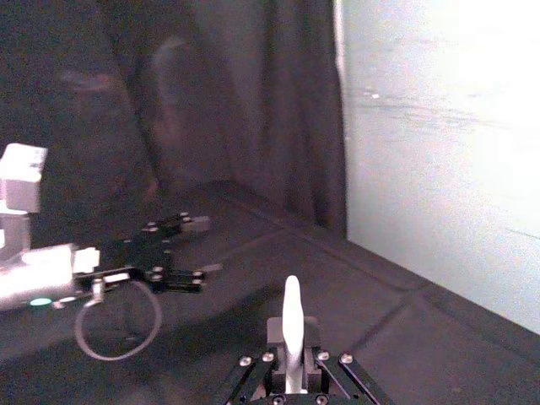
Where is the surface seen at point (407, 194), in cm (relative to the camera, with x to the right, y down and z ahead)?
(33.5, -2.0, 80.1)

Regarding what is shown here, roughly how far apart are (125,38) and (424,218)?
0.777 meters

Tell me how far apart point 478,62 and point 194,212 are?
2.049 feet

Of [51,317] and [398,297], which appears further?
[51,317]

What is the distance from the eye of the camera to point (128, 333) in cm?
43.4

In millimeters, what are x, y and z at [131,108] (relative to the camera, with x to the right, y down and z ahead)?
(-311, -213, 744)

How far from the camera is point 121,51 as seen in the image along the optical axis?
2.283 feet

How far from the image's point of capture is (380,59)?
2.420ft

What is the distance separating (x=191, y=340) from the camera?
411 mm

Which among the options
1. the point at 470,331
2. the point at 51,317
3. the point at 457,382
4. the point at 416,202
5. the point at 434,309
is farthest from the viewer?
the point at 416,202

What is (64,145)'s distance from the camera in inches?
27.85

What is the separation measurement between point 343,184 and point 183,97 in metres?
0.474

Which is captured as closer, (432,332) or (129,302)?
(432,332)

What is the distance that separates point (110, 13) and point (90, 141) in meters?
0.266

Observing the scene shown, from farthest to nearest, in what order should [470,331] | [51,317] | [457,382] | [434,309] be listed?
[51,317]
[434,309]
[470,331]
[457,382]

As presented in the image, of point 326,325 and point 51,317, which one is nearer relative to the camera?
point 326,325

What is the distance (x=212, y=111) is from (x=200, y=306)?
1.716ft

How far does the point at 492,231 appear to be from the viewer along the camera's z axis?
667mm

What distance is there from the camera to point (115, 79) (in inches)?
27.95

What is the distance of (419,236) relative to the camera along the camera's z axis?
0.812 m

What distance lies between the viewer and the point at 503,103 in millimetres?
577

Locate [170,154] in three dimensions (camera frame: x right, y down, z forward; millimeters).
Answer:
(-247, -120, 826)

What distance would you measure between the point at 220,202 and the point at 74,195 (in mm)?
332
